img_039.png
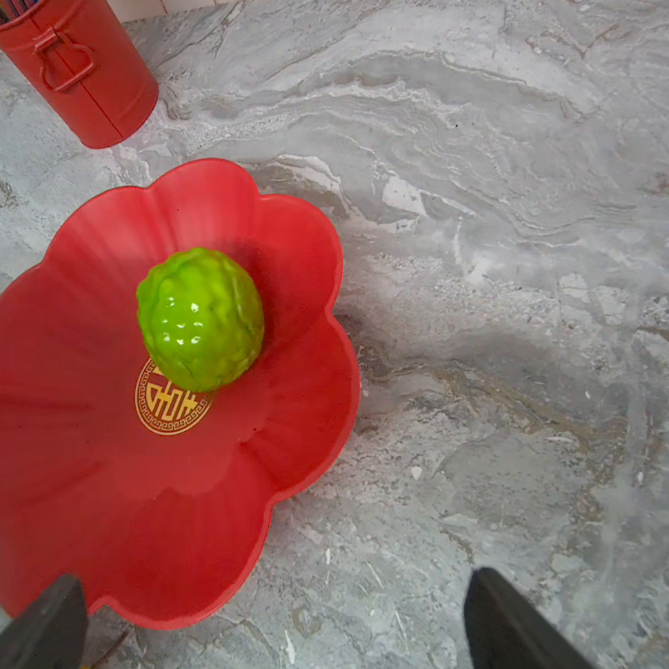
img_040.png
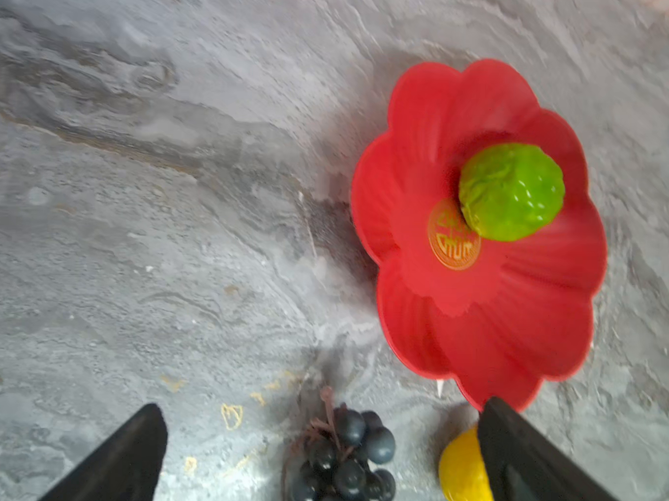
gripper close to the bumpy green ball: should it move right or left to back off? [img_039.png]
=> right
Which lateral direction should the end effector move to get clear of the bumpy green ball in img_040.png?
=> left
